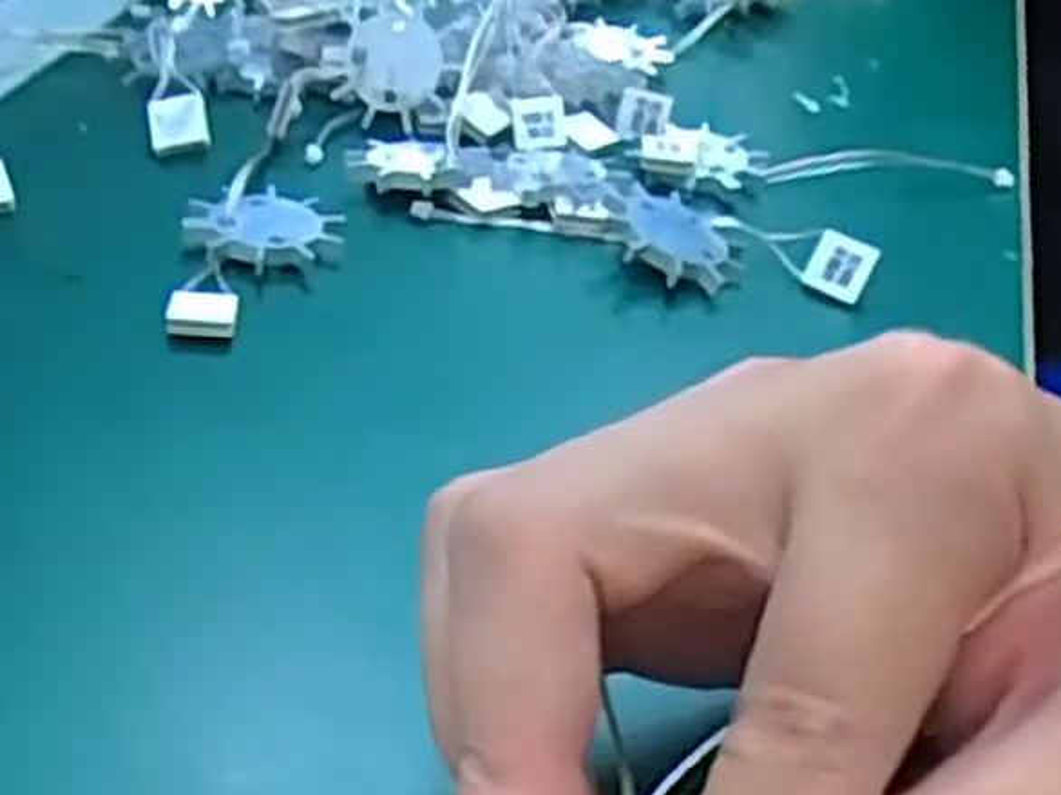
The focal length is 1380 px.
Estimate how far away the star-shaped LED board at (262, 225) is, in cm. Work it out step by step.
Edges: (181, 238), (344, 219)
Real size ~ 4.2 cm
Size in pixels = sqrt((344 - 181)**2 + (238 - 219)**2) = 164 px
Depth = focal length * real size / size in pixels = 1380 * 4.2 / 164 = 35.3 cm
